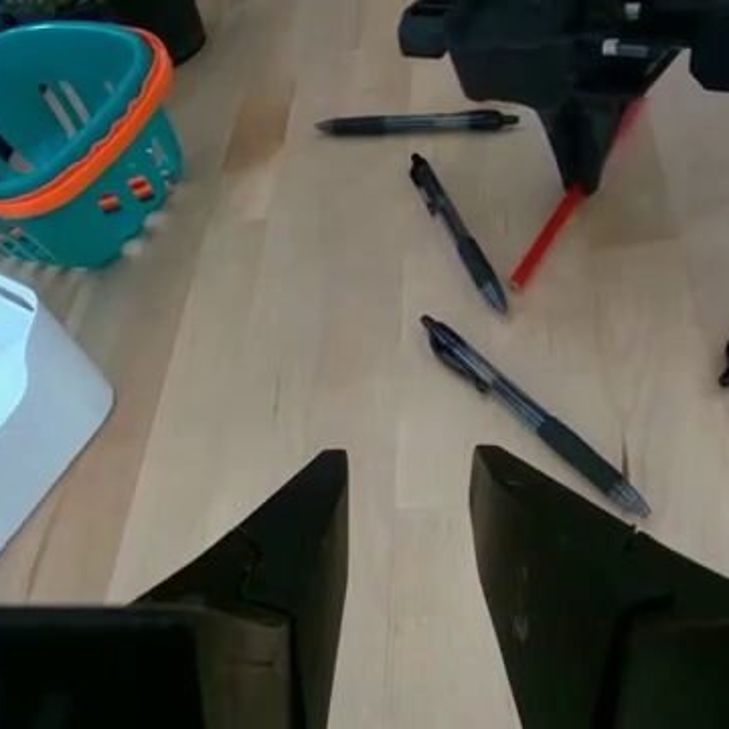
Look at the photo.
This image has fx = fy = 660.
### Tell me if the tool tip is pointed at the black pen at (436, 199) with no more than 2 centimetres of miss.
no

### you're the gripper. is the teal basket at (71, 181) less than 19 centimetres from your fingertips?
no

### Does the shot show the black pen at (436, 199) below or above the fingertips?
above

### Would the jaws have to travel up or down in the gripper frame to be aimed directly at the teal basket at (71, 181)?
up

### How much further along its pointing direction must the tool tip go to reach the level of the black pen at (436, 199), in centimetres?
30 centimetres

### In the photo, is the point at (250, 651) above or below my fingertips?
below

